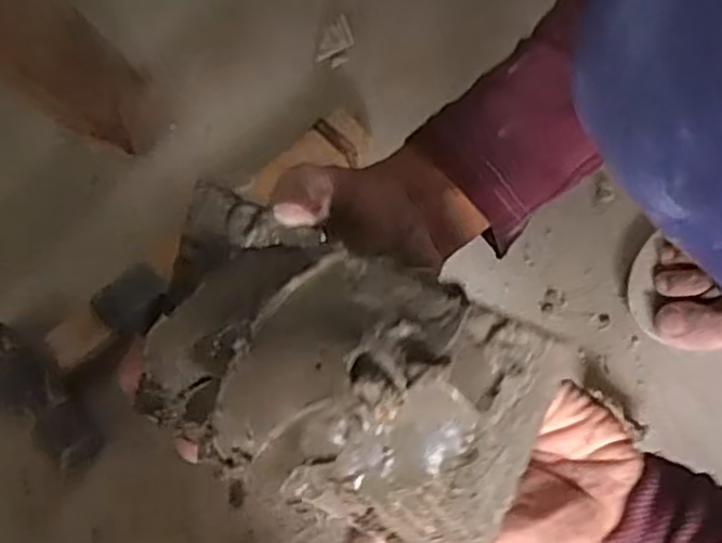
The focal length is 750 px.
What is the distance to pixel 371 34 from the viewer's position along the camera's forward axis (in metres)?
0.578

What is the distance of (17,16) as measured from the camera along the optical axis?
1.409 ft

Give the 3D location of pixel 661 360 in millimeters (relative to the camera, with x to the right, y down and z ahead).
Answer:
(208, 61, 504)

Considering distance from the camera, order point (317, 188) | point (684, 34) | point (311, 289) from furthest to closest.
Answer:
point (317, 188)
point (311, 289)
point (684, 34)

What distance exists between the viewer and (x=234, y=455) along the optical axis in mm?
237

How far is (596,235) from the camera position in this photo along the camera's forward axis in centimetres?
52.8

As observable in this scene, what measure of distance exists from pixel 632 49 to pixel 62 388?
418 mm

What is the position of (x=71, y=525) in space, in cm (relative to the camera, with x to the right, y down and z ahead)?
(-18.2, 16.0, 48.4)

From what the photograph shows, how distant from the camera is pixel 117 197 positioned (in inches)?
21.53

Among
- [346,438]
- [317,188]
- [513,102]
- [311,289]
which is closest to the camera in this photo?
[346,438]

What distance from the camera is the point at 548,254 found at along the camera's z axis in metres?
0.529

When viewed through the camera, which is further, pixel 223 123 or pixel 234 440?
pixel 223 123

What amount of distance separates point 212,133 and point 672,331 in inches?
14.27

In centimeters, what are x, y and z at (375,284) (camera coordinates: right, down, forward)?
(0.5, 0.4, 25.8)

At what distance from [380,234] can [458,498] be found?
0.122m

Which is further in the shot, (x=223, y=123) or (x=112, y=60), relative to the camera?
(x=223, y=123)

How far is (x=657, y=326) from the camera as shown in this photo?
19.38 inches

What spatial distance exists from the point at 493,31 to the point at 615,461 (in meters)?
0.392

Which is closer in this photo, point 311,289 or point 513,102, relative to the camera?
point 311,289

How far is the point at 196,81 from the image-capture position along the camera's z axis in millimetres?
574

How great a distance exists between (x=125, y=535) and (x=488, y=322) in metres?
0.335

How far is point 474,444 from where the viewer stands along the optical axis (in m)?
0.256

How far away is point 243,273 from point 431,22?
1.264 feet
